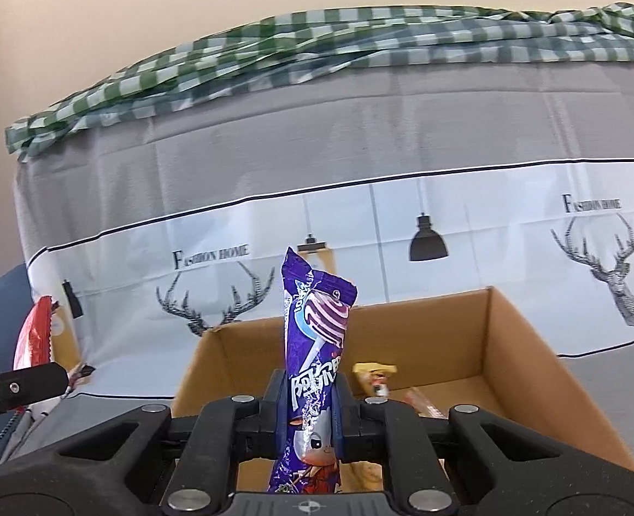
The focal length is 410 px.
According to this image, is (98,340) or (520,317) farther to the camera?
(98,340)

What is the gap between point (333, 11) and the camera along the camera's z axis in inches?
26.59

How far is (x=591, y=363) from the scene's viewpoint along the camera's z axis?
0.407m

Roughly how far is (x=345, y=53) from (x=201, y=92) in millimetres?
223

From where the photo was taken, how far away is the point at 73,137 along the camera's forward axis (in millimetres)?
584

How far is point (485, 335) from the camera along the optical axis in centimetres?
37.9

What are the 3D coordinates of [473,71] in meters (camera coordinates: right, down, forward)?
(0.248, -0.299, 0.567)

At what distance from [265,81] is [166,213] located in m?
0.253

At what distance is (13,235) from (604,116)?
1.301m

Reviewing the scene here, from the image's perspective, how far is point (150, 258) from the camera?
605 mm

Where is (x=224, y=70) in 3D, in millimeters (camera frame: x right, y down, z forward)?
(-135, -280, 551)

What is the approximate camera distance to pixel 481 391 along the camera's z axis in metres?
0.372

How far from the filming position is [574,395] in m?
0.220

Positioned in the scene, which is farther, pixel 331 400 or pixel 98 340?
pixel 98 340

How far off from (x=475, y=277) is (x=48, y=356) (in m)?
0.532

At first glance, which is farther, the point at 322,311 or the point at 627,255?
the point at 627,255

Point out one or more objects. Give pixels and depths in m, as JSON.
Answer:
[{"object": "cardboard box", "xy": [528, 357], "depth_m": 0.292}, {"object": "small yellow snack", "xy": [375, 376], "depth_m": 0.360}, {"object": "green checked cloth", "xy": [369, 42], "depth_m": 0.558}, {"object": "purple lollipop wrapper", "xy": [315, 335], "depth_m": 0.119}]

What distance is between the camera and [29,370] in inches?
6.08
